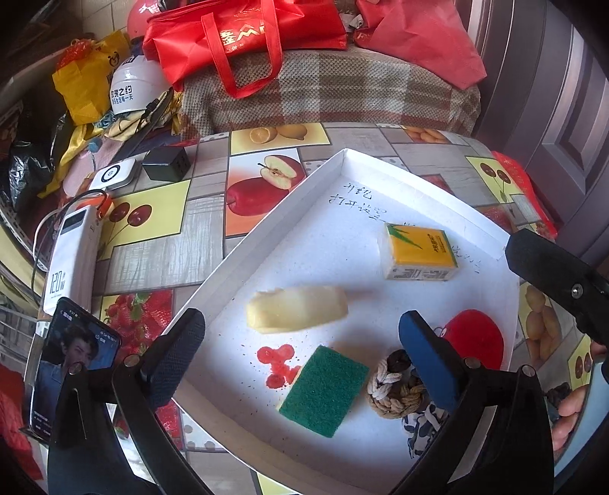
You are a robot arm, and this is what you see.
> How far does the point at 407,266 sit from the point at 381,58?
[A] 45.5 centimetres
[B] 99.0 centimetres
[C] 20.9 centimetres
[A] 45.5 centimetres
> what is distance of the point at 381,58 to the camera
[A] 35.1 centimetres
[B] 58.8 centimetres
[A] 35.1 centimetres
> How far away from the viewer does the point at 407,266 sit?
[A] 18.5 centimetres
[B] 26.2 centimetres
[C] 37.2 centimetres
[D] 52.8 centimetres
[A] 18.5 centimetres
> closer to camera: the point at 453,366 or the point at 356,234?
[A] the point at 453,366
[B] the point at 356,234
[A] the point at 453,366
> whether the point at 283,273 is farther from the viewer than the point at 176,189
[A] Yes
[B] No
[B] No
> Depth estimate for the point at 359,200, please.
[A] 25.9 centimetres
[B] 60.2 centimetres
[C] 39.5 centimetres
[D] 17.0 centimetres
[A] 25.9 centimetres
